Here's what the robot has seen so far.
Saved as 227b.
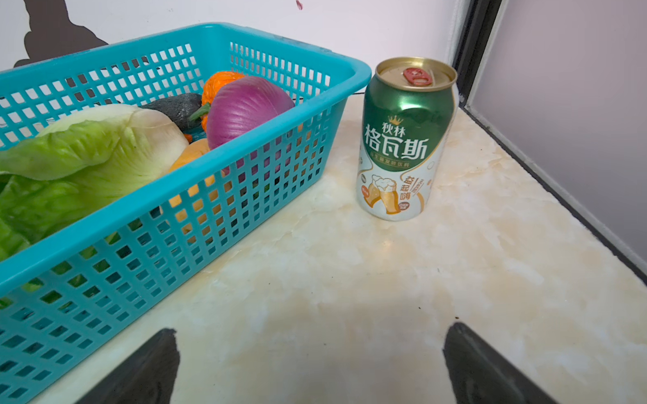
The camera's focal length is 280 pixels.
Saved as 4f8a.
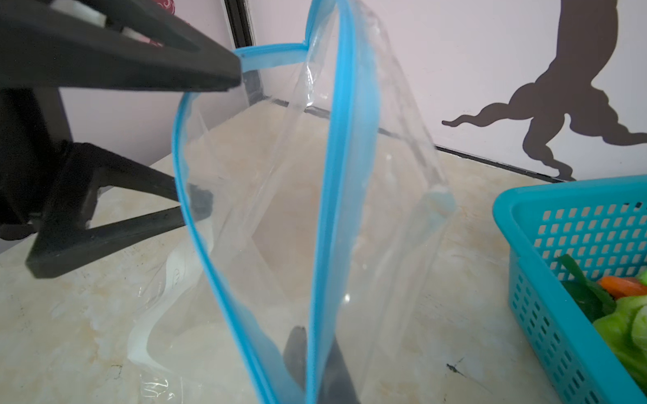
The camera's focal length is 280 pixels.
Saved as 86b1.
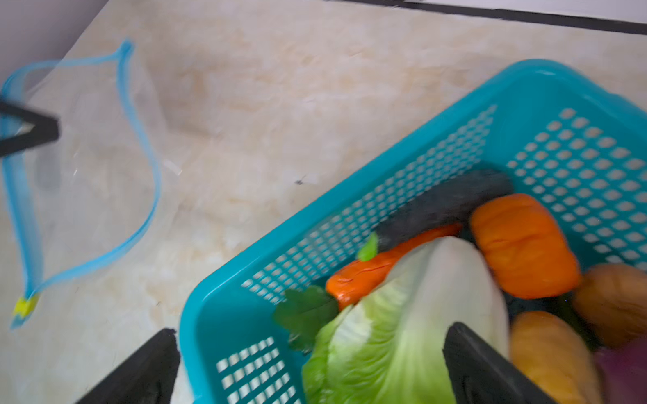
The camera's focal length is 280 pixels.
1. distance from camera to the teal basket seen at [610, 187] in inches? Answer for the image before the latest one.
9
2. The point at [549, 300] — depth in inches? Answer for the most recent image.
10
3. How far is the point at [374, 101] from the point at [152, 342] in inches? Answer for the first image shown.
7
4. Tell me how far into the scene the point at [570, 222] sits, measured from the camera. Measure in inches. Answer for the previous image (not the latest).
10
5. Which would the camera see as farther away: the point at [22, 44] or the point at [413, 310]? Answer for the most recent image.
point at [22, 44]
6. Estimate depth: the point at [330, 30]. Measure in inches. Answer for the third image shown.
16
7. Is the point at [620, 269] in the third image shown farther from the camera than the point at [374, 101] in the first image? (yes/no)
yes
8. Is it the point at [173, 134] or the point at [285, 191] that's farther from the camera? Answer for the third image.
point at [173, 134]
